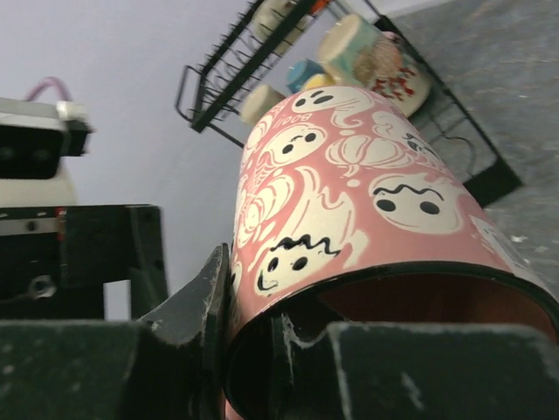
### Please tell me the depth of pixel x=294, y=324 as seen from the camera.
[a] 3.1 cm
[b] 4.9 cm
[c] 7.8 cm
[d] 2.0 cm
c

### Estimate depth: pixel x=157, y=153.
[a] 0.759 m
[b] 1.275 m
a

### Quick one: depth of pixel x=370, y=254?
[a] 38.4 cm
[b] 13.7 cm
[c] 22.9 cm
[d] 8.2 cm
d

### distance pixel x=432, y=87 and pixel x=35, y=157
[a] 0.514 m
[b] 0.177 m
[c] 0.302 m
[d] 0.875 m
a

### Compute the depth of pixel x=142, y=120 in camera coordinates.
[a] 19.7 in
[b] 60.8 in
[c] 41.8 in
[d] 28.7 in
d

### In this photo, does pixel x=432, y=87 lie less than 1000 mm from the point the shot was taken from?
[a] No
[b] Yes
b

